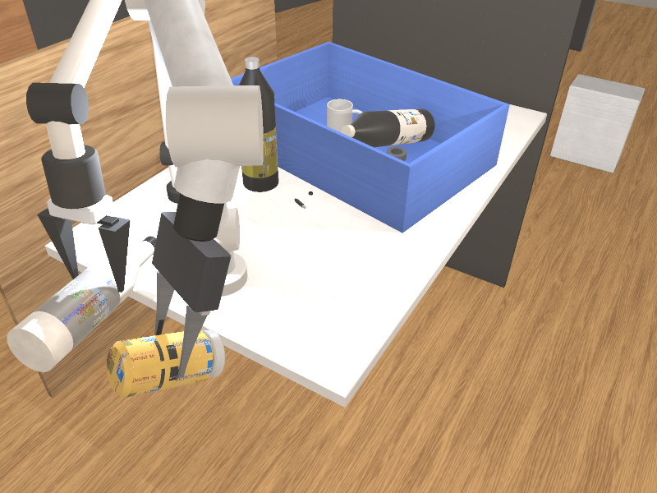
Distance between the mug at pixel x=340, y=113 and the surface at x=300, y=136 please
(in m)
Answer: around 0.23 meters
Calculate the distance from the bottle at pixel x=74, y=311 to the surface at x=261, y=90. (in m)
Answer: around 0.65 meters
Which one is farther, camera-wise: the surface at x=261, y=90 or the bottle at pixel x=74, y=311?
Answer: the surface at x=261, y=90
How far is the mug at pixel x=340, y=113 from me, looking through this camera, in m?
Answer: around 1.58 meters
